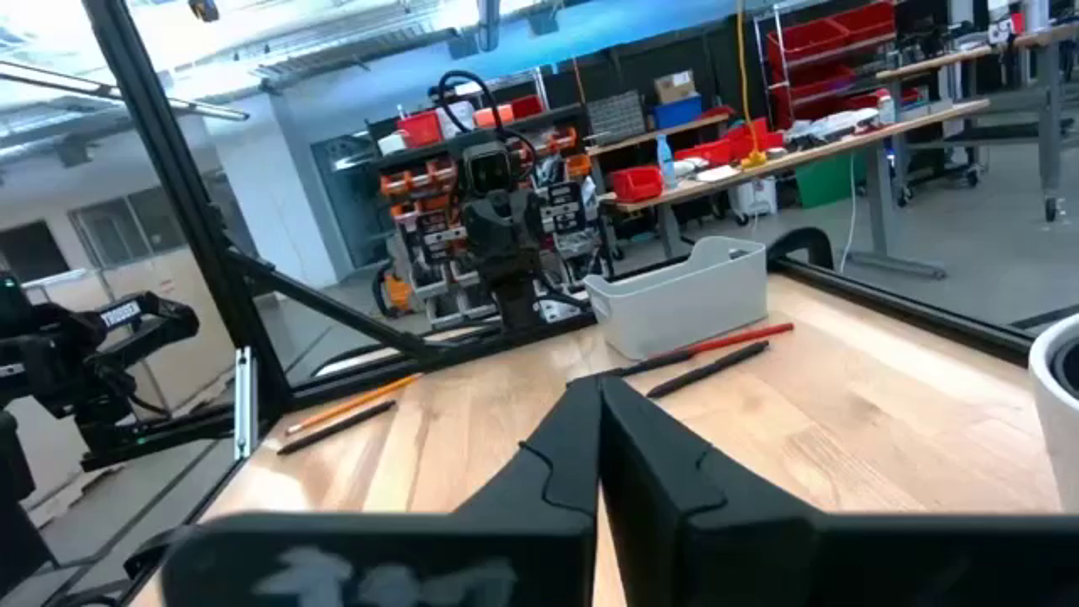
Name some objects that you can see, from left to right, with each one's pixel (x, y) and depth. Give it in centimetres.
1. red plastic bin: [422, 128], 226.4 cm
2. red plastic bin: [634, 184], 233.4 cm
3. cardboard box: [671, 88], 429.4 cm
4. blue plastic bin: [687, 110], 415.6 cm
5. red plastic bin: [717, 154], 259.0 cm
6. white plastic bin: [722, 285], 60.1 cm
7. white plastic bin: [757, 196], 444.3 cm
8. red plastic bin: [805, 42], 424.6 cm
9. red plastic bin: [811, 85], 427.5 cm
10. green plastic bin: [826, 181], 415.1 cm

